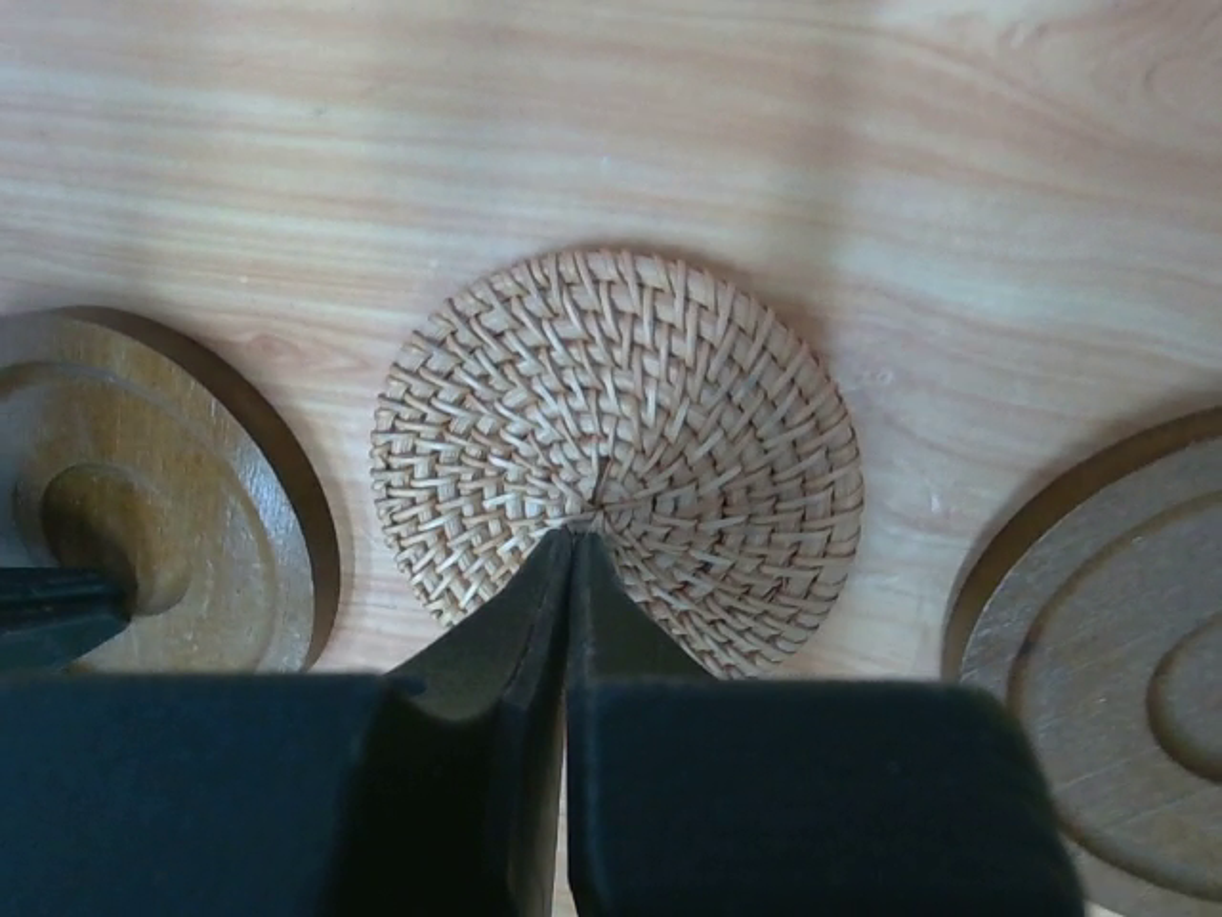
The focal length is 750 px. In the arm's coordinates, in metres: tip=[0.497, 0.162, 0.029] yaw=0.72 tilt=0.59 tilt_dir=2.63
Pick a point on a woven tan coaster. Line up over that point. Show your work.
Woven tan coaster: at (631, 430)
Where the gripper would land: (576, 545)
Offset right in the picture: about 0.011 m
Offset up in the picture: about 0.026 m
Picture right, in the arm's axes = (cos(yaw), sin(yaw)) = (cos(0.72), sin(0.72)) = (0.752, 0.659)
Picture up, in the arm's axes = (-sin(yaw), cos(yaw)) = (-0.659, 0.752)
Move = offset right * picture right + offset up * picture up = 0.011 * (0.752, 0.659) + 0.026 * (-0.659, 0.752) = (-0.009, 0.027) m
Target = tip + move = (0.497, 0.162) + (-0.009, 0.027) = (0.488, 0.189) m
Length of the move = sqrt((-0.009)^2 + 0.027^2) = 0.028 m
Lined up before the move (within 0.02 m)? 0.028 >= 0.02, so no
